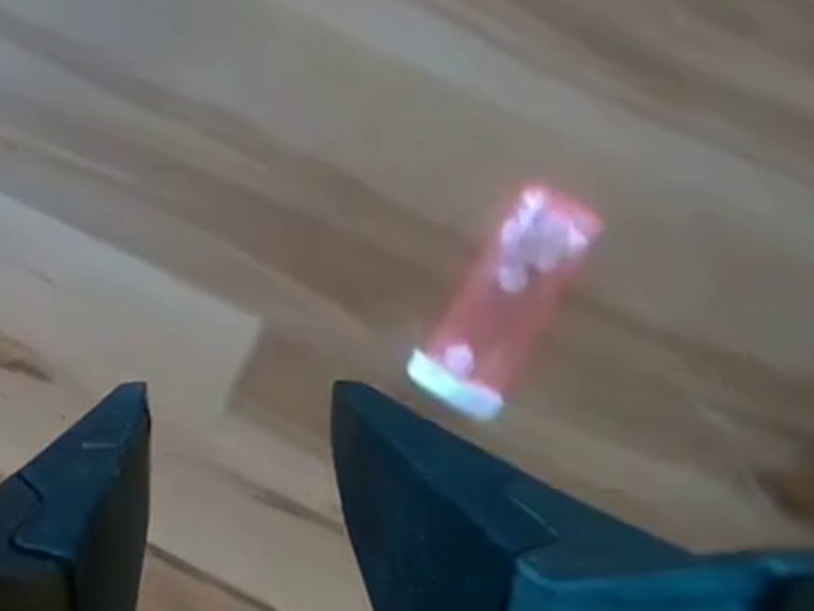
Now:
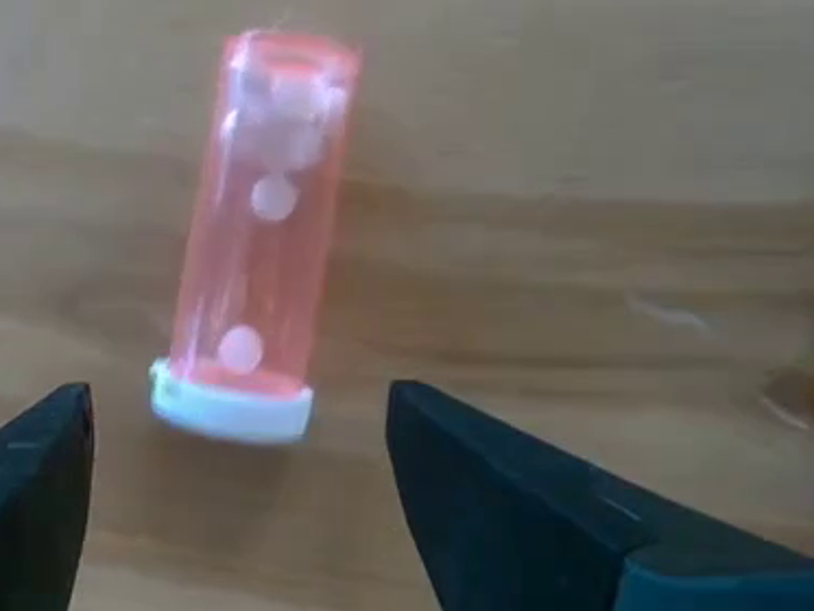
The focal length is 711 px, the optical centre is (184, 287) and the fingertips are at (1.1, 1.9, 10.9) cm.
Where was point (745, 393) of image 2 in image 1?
[739, 473]
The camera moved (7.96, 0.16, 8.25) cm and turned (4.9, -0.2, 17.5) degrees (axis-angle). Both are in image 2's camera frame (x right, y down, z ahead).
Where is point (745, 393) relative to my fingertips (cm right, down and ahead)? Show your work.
Match in image 1: (739, 473)
Lens distortion: too large to triangulate
Depth by eye ≈ 12.2 cm
Right of the camera = (x − centre x) × depth / focal length = (745 − 184) × 12.2 / 711 = 9.6 cm
Down from the camera = (y − centre y) × depth / focal length = (393 − 287) × 12.2 / 711 = 1.8 cm
Offset = (right, down, depth) − fingertips = (9.6, 1.8, 12.2) − (1.1, 1.9, 10.9) = (8.5, -0.1, 1.3) cm
Would closing now pinch that exact spot? no
